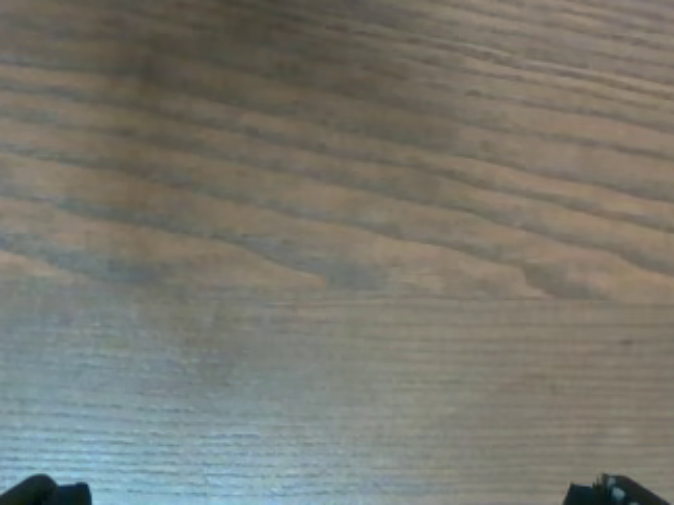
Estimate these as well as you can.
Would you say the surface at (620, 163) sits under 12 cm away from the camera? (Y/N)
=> N
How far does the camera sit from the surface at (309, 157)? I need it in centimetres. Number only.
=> 24.7
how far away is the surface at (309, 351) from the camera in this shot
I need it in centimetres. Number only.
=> 24.4
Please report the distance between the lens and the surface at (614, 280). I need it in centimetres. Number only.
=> 27.6
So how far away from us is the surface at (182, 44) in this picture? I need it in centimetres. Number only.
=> 23.8
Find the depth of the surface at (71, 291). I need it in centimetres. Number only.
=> 22.5
